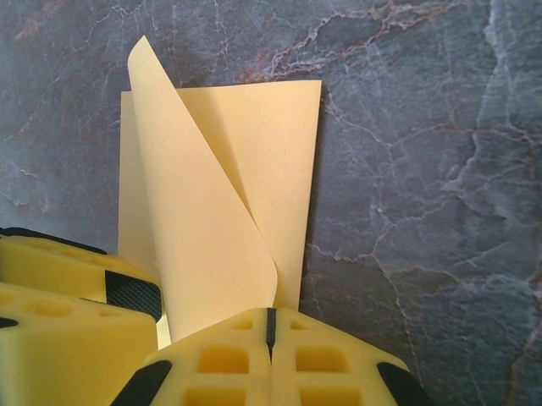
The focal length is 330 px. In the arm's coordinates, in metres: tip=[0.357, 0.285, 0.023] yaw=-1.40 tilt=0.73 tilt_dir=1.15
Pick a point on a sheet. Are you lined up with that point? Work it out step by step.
Sheet: pixel (254, 169)
Where the gripper would land if lowered straight down: (286, 318)
Offset right in the picture ≈ -0.010 m
Offset up in the picture ≈ 0.043 m
Picture right, in the arm's axes = (cos(yaw), sin(yaw)) = (cos(-1.40), sin(-1.40)) = (0.170, -0.985)
Picture up, in the arm's axes = (-sin(yaw), cos(yaw)) = (0.985, 0.170)
Move = offset right · picture right + offset up · picture up = -0.010 · (0.170, -0.985) + 0.043 · (0.985, 0.170) = (0.041, 0.017) m
Goal = tip + move = (0.357, 0.285) + (0.041, 0.017) = (0.398, 0.302) m
Length of the move = √(0.041² + 0.017²) = 0.044 m
Lined up (within 0.02 m)? 0.044 ≥ 0.02, so no
